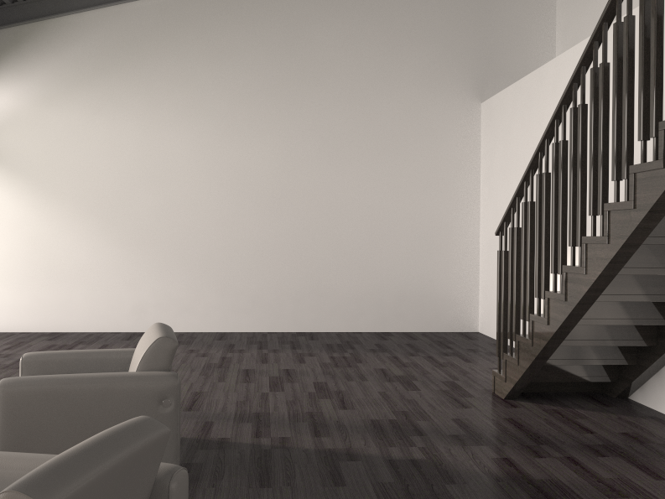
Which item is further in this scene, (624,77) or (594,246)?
(594,246)

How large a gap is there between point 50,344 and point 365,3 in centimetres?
567

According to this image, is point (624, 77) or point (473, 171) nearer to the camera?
point (624, 77)

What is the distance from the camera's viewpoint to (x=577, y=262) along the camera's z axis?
6.71m

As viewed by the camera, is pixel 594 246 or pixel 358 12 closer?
pixel 594 246

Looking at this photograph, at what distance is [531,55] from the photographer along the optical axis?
9766mm

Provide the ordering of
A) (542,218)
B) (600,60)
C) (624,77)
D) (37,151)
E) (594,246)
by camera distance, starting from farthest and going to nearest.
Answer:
1. (37,151)
2. (600,60)
3. (542,218)
4. (594,246)
5. (624,77)

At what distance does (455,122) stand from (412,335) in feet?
9.28

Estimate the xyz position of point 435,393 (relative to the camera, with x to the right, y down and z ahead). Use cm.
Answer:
(81, 113, 585)

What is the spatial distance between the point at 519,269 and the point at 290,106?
16.1 feet

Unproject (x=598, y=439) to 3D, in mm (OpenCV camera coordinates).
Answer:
(1619, 1159, 4544)

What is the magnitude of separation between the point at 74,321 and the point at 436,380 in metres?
5.04

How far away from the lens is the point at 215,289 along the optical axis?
944cm

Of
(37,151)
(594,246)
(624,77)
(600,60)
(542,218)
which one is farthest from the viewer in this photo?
(37,151)

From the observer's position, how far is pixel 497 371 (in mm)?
5856

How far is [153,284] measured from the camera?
30.7 feet

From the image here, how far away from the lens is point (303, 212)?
31.3 ft

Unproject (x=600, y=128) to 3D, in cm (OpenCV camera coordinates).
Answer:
(147, -66, 405)

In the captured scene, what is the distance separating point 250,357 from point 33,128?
424 cm

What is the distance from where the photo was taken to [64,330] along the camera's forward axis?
9282mm

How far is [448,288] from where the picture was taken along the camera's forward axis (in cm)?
971

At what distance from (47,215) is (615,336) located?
6.94 meters

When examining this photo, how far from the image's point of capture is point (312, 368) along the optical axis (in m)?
6.90
